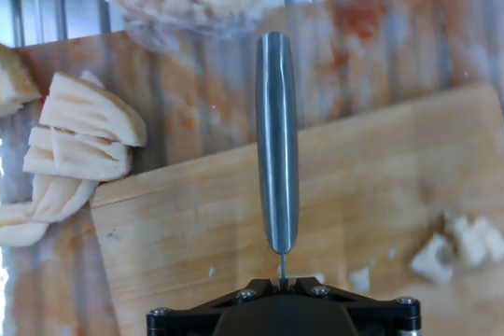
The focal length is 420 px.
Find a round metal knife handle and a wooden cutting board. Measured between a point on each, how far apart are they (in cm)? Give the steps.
Round metal knife handle: pixel (274, 85), depth ≈ 15.9 cm
Wooden cutting board: pixel (413, 160), depth ≈ 33.1 cm
Offset across the image ≈ 10.6 cm
Depth offset = 33.1 − 15.9 = 17.2 cm
Total distance = √(offset across the image² + depth offset²) = √(10.6² + 17.2²) = 20.2 cm
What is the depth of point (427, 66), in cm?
34.7
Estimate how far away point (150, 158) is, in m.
0.367
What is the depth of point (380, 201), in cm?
33.3
